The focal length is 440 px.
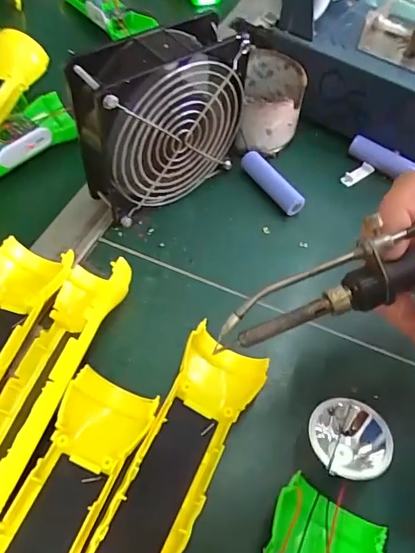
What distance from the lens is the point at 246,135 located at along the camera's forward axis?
373mm

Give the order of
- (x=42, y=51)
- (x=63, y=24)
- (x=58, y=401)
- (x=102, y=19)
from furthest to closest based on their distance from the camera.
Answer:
(x=63, y=24), (x=102, y=19), (x=42, y=51), (x=58, y=401)

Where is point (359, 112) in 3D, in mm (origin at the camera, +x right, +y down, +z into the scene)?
(135, -146, 392)

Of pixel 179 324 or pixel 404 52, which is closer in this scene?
pixel 179 324

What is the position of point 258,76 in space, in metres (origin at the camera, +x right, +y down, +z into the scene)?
(0.048, -0.187, 0.413)

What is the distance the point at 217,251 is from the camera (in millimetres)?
339

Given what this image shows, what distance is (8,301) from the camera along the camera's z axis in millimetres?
287

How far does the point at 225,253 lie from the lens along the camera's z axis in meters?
0.340

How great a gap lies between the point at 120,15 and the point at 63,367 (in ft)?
1.372

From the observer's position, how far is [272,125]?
36.9cm

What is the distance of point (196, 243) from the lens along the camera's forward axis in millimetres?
340

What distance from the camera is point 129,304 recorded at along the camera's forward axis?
303 mm

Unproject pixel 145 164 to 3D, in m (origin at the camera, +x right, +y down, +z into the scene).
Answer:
(-0.043, -0.078, 0.305)

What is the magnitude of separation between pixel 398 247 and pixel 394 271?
0.037ft

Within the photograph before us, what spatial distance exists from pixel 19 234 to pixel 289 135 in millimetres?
257

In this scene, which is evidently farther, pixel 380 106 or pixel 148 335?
pixel 380 106

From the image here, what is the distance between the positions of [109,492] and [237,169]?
26.9 cm

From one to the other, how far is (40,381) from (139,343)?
64 mm

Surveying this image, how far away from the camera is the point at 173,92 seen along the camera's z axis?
0.277m

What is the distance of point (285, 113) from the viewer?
1.205 ft

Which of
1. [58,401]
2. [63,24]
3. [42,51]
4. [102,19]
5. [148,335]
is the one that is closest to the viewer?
[58,401]

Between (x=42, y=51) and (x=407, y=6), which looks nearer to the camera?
(x=42, y=51)

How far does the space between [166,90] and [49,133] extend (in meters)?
0.143
